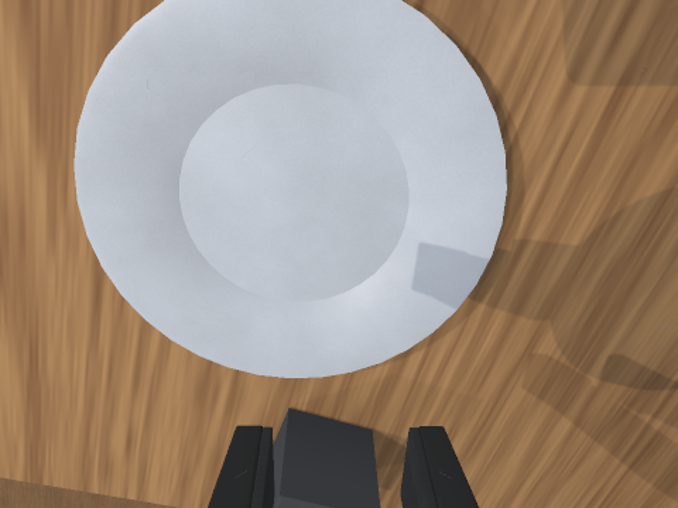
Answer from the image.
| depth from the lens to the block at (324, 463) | 0.229 meters. |
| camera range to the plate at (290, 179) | 0.194 meters. |
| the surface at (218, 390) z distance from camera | 0.248 meters. |
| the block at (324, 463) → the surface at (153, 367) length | 0.099 meters. |
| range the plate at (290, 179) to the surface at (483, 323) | 0.118 meters. |
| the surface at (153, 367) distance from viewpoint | 0.241 meters. |
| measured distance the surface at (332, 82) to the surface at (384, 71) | 0.020 meters. |
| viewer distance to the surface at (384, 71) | 0.170 meters. |
